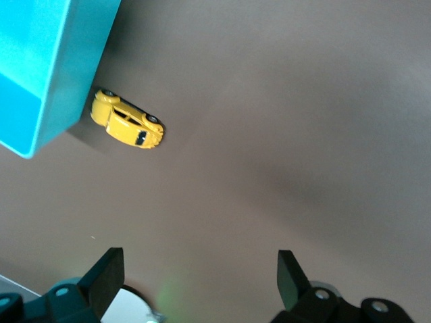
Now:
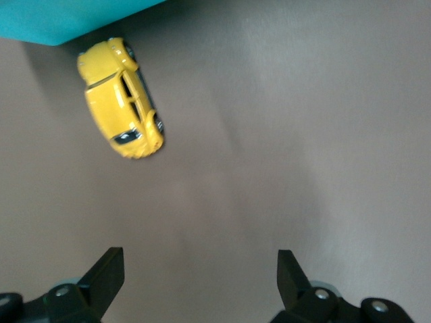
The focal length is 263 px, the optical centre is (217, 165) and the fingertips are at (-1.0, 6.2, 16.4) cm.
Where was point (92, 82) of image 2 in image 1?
[105, 124]
